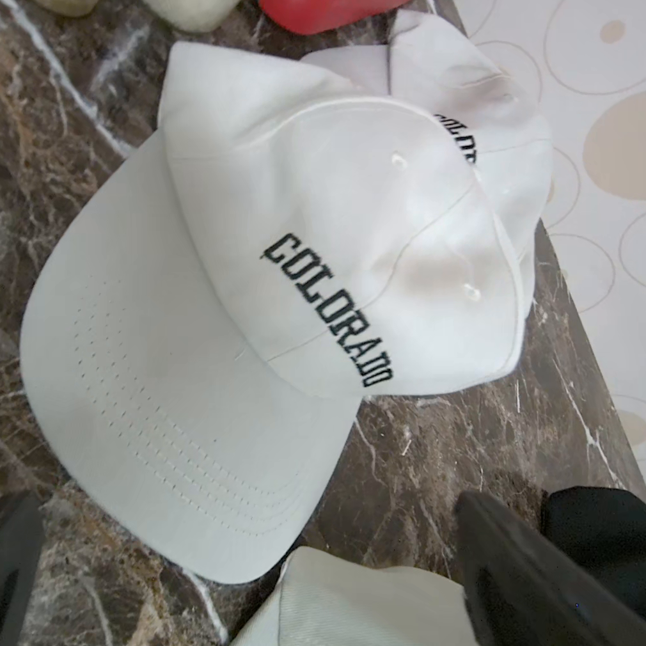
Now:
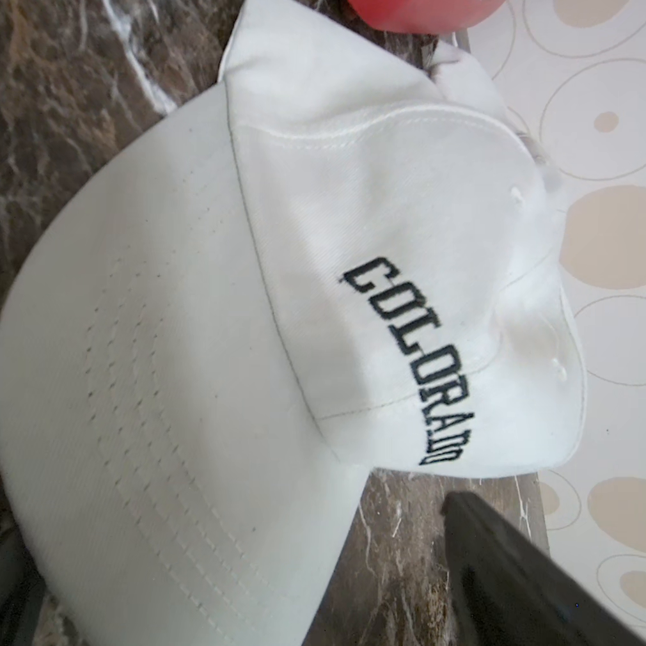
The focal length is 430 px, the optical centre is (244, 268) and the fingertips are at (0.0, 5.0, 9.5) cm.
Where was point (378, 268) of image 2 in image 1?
[287, 242]
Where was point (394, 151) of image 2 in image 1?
[294, 147]
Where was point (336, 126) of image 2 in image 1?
[252, 137]
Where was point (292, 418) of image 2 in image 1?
[244, 363]
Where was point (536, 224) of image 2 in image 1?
[439, 175]
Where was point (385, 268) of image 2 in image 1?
[291, 241]
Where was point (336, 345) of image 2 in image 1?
[260, 305]
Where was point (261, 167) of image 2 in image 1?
[190, 185]
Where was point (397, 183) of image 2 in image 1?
[298, 172]
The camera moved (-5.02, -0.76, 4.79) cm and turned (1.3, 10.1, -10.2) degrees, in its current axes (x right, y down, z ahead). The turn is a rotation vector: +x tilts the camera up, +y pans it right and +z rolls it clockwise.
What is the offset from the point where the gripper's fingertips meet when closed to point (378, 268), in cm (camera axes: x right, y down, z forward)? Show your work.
Match in image 1: (287, 242)
Lens distortion: small
With the camera's turn undone = (287, 242) rotated by (-1.3, -10.1, 10.2) degrees = (214, 253)
Shift in x = 214 - 378 = -164 px
Pixels from centre = 214 - 244 = -30 px
Depth = (focal length * move right - pixels from centre * move ahead) / shift = (430 * (-5.02) - (-30) * 4.79) / (-164) = (-2158.6 - (-143.7)) / (-164) = -2014.9 / (-164) = 12.3 cm
Right of the camera = (x - centre x) * depth / focal length = (378 - 244) * 12.3 / 430 = 3.8 cm
Down from the camera = (y - centre y) * depth / focal length = (268 - 268) * 12.3 / 430 = 0.0 cm
From the fingertips = (right, down, depth) - fingertips = (3.8, 0.0, 12.3) - (0.0, 5.0, 9.5) = (3.8, -5.0, 2.8) cm
Would the fingertips close on that exact spot? no
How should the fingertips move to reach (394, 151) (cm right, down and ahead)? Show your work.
Match in image 1: (294, 147)
Lens distortion: small
With the camera's turn undone = (294, 147) rotated by (-1.3, -10.1, 10.2) degrees = (238, 162)
Shift in x = 238 - 394 = -156 px
Pixels from centre = 238 - 244 = -6 px
Depth = (focal length * move right - pixels from centre * move ahead) / shift = (430 * (-5.02) - (-6) * 4.79) / (-156) = (-2158.6 - (-28.74)) / (-156) = -2129.86 / (-156) = 13.7 cm
Right of the camera: about 4.8 cm
Down from the camera: about -3.5 cm
From the fingertips = (right, down, depth) - fingertips = (4.8, -3.5, 13.7) - (0.0, 5.0, 9.5) = (4.8, -8.5, 4.2) cm
Would the fingertips close on that exact spot? no
